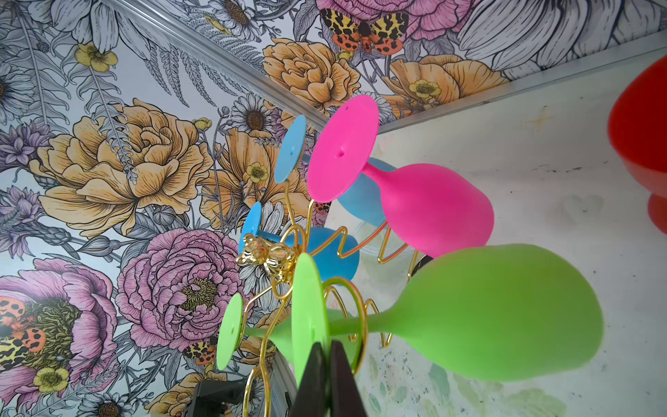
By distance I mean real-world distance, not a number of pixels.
direct distance pixel <138, 202>–pixel <202, 383> = 468mm
closest to lens, pixel <202, 383> or pixel <235, 313> = Pixel <235, 313>
viewer distance to pixel <330, 51> = 495mm
pixel <330, 41> range from camera = 471mm
distance from camera to pixel <354, 78> = 549mm
camera depth of pixel <289, 256> = 214mm
camera range to pixel <138, 202> = 588mm
